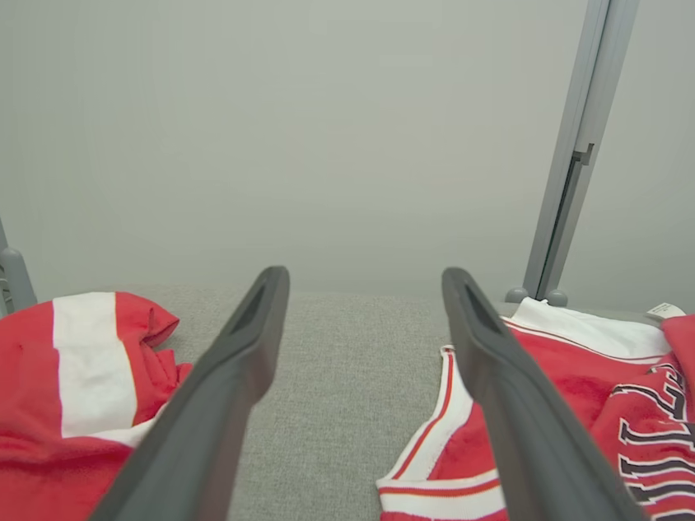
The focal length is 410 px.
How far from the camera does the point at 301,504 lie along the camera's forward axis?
217 millimetres

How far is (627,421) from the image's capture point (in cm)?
23.0

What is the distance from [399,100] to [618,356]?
17.93 inches

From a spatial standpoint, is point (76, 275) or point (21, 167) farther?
point (76, 275)

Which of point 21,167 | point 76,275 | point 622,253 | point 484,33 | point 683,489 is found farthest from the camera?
point 76,275

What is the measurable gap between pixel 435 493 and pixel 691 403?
18.8cm

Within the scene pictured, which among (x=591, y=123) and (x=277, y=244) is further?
(x=277, y=244)

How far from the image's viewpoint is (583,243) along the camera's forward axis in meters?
0.664

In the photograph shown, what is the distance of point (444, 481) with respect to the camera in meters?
0.218

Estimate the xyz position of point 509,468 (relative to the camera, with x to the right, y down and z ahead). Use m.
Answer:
(0.027, 0.035, 0.066)

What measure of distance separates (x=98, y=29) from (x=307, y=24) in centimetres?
32.2

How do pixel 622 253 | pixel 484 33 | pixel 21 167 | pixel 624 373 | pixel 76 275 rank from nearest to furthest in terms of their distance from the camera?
pixel 624 373 < pixel 484 33 < pixel 622 253 < pixel 21 167 < pixel 76 275

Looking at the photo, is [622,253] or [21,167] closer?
[622,253]

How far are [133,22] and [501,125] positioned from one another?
576mm

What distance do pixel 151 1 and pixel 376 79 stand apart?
347 mm

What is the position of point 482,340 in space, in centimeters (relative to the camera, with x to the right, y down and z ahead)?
(2.7, 1.6, 8.0)

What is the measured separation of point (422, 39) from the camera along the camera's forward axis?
56.8 cm

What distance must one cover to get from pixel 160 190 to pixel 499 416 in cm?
75.0

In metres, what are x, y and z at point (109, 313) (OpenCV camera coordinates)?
(-0.171, 0.039, 0.302)

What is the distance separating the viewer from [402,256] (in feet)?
2.337

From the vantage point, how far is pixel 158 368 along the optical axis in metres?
0.268

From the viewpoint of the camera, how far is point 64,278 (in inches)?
32.46

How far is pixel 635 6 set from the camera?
51.3 centimetres
